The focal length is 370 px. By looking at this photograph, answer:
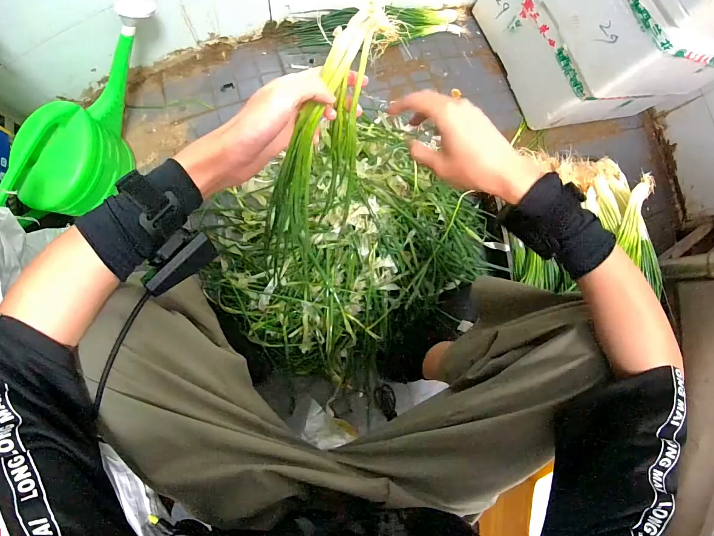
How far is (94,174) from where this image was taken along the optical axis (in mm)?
544

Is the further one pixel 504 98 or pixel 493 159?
pixel 504 98

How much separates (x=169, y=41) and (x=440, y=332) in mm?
909

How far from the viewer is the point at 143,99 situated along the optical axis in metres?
0.728

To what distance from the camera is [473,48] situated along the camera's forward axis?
2.841ft

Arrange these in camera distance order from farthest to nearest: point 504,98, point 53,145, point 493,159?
point 504,98 > point 53,145 > point 493,159

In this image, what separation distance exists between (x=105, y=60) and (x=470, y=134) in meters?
0.800

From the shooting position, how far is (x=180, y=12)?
22.90 inches

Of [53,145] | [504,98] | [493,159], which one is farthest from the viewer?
[504,98]

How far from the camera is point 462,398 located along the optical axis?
1.341ft

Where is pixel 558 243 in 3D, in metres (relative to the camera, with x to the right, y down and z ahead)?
(0.175, -0.019, 0.285)

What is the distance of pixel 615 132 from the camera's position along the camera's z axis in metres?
0.932

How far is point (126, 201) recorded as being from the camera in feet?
0.745

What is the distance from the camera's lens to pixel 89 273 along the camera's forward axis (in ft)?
0.683

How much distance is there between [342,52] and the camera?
271mm

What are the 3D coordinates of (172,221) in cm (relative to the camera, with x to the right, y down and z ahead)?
(-14.0, -3.5, 25.6)

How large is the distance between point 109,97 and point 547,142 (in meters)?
1.060

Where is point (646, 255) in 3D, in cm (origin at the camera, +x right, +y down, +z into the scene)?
(62.0, -1.5, 60.7)

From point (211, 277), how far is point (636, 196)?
0.883 m

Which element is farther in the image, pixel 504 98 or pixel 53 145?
pixel 504 98

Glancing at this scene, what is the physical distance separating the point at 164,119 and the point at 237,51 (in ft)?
0.834

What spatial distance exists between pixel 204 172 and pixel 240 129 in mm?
43
